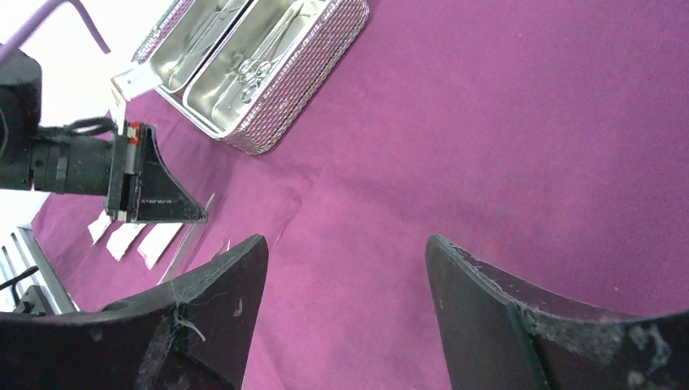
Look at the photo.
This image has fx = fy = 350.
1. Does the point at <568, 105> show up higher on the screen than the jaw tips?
Yes.
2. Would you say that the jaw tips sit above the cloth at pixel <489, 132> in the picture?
No.
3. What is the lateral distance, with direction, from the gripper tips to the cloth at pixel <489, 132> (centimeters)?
Estimate: 12.5 cm to the right.
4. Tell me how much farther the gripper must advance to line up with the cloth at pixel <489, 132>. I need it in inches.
About 6.4 in, forward only.
